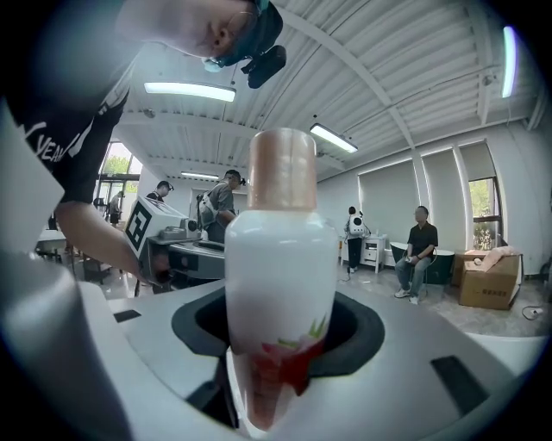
For this image, determine the depth of the spot at <360, 114>. Use a full sentence.
Answer:
The estimated depth of the spot at <360, 114> from the camera is 1.82 m.
How far is the spot at <360, 114> from the spot at <300, 125>? Use a full sentence.
Answer:
The vector from the spot at <360, 114> to the spot at <300, 125> has a length of 1.22 m.
distance from camera to the spot at <357, 133>? Use a full sentence.
Answer:
The camera's distance to the spot at <357, 133> comes out to 2.34 m.
What depth does the camera see the spot at <300, 125> at? Tell me briefly.
Answer:
The spot at <300, 125> sits 2.33 m from the camera.
Depth estimate for the spot at <219, 135>, please. Tell me briefly.
Answer:
The spot at <219, 135> is at a depth of 2.64 m.
Tell me how far into the scene the spot at <183, 143> sits, measured from the camera. Use a full sentence.
Answer:
The picture puts the spot at <183, 143> at a depth of 2.71 m.
how far away is the spot at <211, 145> from the camera in this shot
Use a full sentence.
Answer:
The z-distance from the camera to the spot at <211, 145> is 2.97 m.
What's the camera depth reading for the spot at <230, 139>? Use a full sentence.
Answer:
From where the picture was taken, the spot at <230, 139> is about 2.80 m away.
